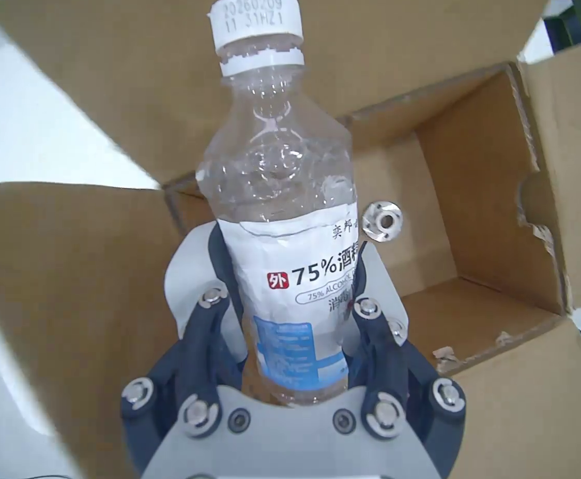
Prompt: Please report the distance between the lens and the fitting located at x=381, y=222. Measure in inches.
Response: It's about 13 inches away.

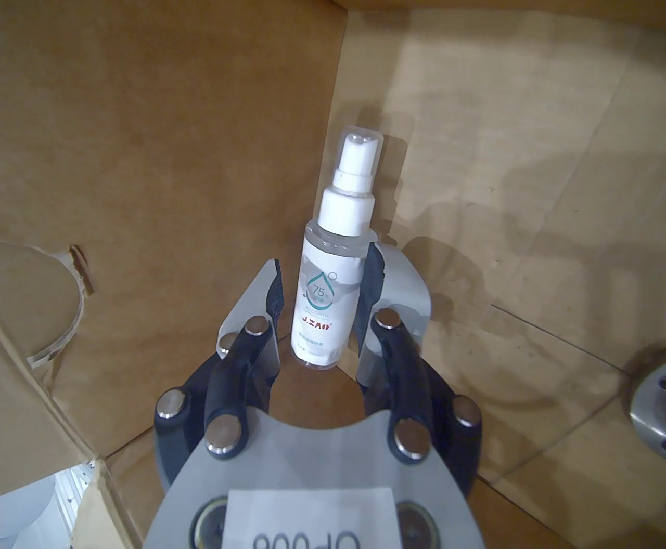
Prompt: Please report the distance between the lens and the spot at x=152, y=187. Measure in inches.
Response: It's about 3 inches away.

